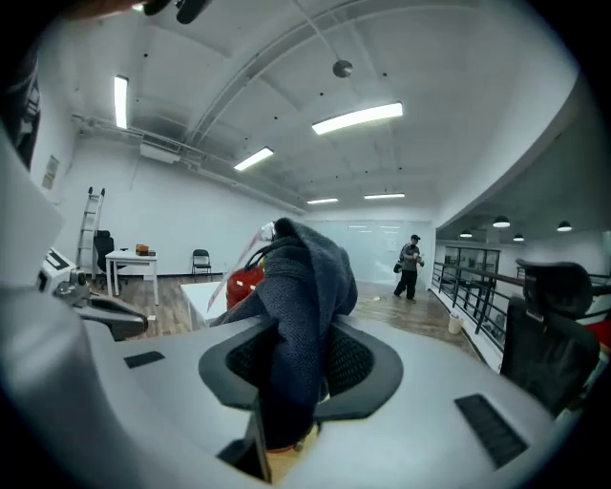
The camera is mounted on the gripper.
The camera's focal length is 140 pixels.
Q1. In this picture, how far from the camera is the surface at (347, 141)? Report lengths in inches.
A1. 119.5 in

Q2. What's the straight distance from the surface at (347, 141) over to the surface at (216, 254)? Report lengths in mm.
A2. 4774 mm

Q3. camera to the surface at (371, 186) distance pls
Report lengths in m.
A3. 4.758 m

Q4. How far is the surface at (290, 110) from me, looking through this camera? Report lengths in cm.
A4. 221.7 cm

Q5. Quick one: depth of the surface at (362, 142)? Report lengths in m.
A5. 2.990 m

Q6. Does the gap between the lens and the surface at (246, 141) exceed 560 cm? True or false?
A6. false

